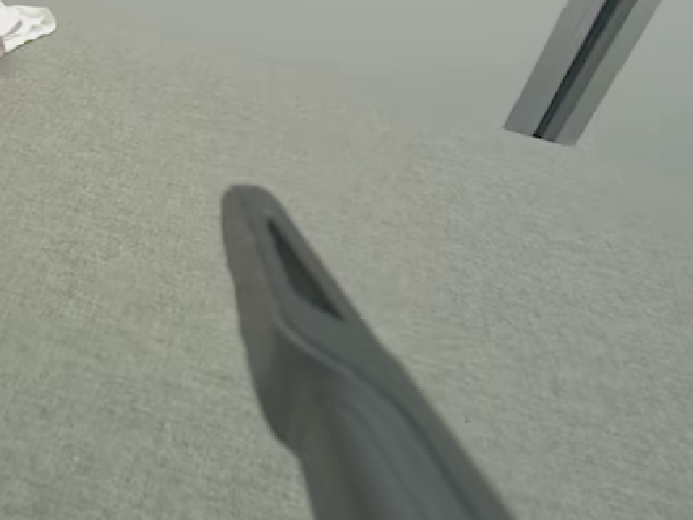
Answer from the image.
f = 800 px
Could you estimate how far the surface at column 204, row 55 is from the camera? -> 0.459m.
How far off is the surface at column 437, row 70 from whoever took this picture? -> 0.784m.
In three-dimensional space, how far apart are the surface at column 229, row 39 and the surface at column 195, row 451? -> 0.593m.
Give the range difference of the surface at column 229, row 39 relative to the surface at column 557, row 490. -> 0.488m.
